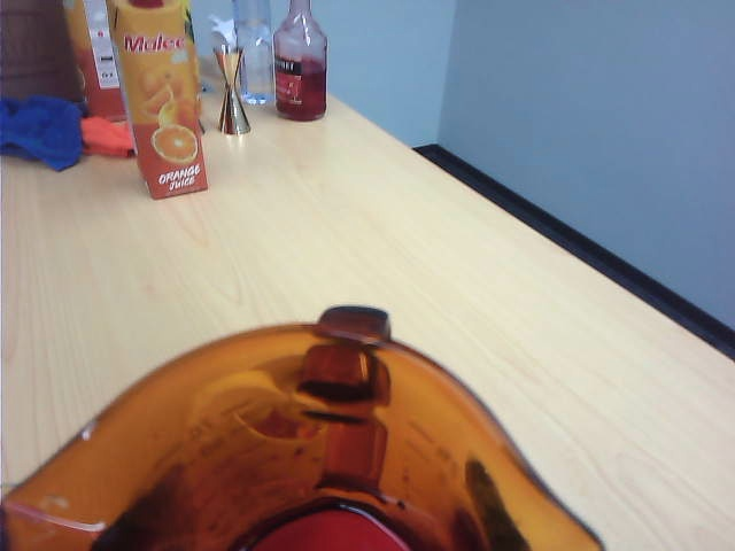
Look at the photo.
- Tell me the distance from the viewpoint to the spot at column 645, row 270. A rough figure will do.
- Around 177 centimeters.
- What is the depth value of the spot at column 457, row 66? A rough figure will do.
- About 224 centimeters.
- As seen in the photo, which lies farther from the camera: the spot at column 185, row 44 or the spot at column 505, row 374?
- Probably the spot at column 185, row 44.
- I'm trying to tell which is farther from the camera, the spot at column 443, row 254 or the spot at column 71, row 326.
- The farther one is the spot at column 443, row 254.
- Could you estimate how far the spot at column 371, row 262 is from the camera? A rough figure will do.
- The spot at column 371, row 262 sits about 60 centimeters away.
